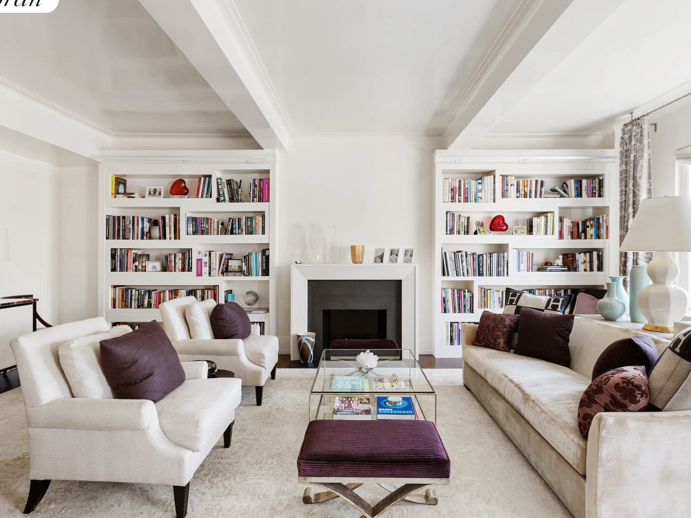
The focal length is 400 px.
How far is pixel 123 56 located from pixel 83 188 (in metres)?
2.65

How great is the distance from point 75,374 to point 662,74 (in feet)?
15.0

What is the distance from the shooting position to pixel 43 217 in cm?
488

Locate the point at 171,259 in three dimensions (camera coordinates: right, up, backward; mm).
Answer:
(-2043, -5, -4844)

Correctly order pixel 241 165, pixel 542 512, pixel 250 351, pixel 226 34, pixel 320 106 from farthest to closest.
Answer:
pixel 241 165
pixel 320 106
pixel 250 351
pixel 226 34
pixel 542 512

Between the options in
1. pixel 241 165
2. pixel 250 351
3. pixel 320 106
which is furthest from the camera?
pixel 241 165

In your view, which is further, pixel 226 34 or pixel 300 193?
pixel 300 193

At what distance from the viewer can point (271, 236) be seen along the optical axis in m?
4.73

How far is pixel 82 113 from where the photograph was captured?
4307 millimetres

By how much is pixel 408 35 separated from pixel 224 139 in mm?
2957

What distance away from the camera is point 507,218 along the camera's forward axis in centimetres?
493

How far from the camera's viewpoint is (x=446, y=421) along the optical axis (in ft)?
9.35

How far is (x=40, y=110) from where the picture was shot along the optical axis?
4.04 metres

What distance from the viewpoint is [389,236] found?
4.90 m

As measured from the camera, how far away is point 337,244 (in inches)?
193

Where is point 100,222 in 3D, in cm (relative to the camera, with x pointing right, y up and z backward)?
(-281, 41, -476)

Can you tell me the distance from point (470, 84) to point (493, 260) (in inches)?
83.0

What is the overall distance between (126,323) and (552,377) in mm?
4541

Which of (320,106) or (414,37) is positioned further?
(320,106)

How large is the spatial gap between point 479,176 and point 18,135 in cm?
482

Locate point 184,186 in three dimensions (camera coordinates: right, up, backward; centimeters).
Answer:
(-189, 85, -483)

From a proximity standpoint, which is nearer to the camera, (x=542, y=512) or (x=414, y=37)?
(x=542, y=512)

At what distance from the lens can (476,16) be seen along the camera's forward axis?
2.46 meters
